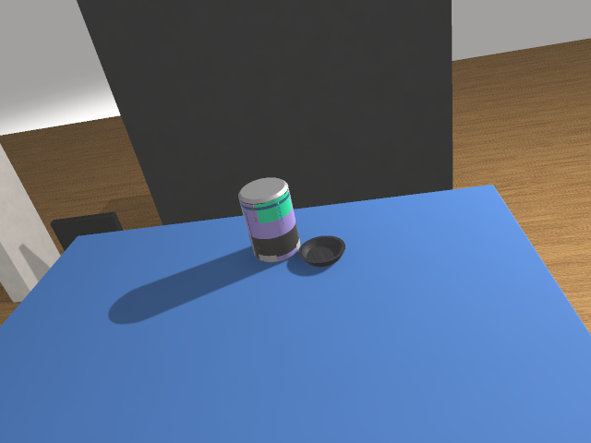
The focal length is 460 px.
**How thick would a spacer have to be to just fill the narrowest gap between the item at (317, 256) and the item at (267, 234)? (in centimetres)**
0.6 cm.

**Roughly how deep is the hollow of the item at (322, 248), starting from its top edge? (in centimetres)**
0.9 cm.

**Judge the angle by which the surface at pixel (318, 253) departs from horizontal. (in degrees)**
0°.

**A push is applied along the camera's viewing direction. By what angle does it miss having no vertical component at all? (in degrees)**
30°.

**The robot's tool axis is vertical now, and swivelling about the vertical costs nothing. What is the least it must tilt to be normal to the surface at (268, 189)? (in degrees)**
0°.

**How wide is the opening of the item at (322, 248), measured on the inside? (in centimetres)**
6.0 cm.

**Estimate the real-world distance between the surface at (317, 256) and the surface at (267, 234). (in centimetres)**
8.2 cm.

